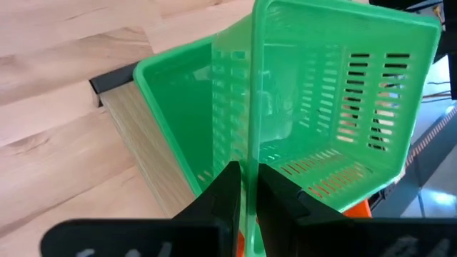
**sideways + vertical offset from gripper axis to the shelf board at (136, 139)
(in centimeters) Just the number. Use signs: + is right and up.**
[-9.1, -2.5]

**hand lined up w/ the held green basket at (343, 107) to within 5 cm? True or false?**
false

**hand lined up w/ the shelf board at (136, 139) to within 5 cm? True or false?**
false

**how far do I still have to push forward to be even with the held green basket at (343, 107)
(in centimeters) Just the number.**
11.2

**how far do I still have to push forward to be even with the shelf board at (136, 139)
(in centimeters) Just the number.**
9.3

